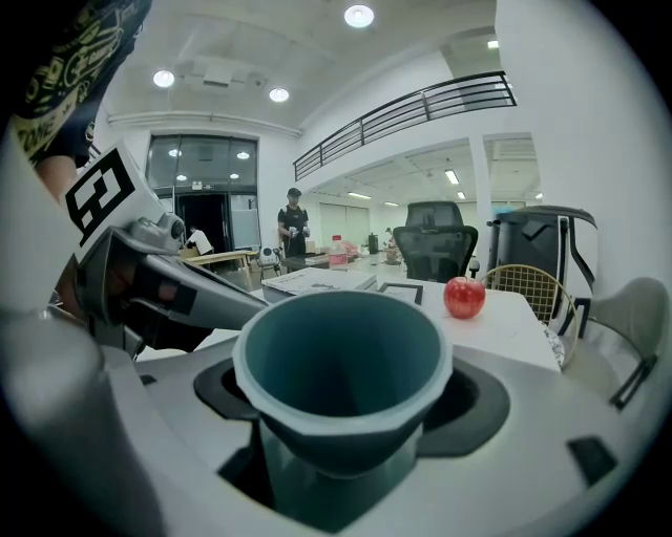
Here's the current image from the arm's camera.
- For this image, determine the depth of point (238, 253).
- 253 cm
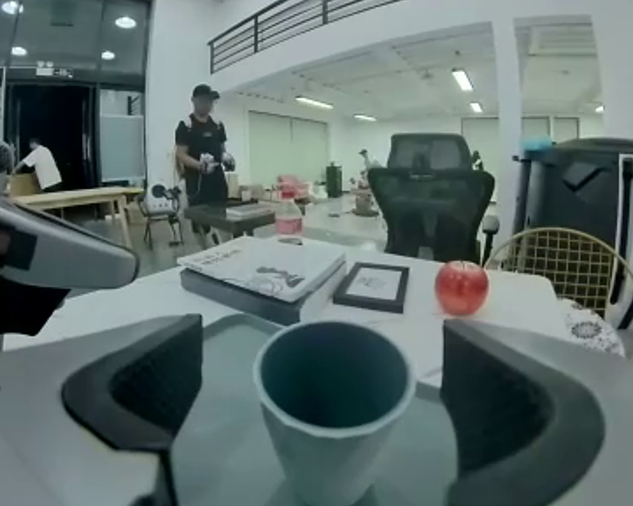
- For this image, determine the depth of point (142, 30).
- 340 cm
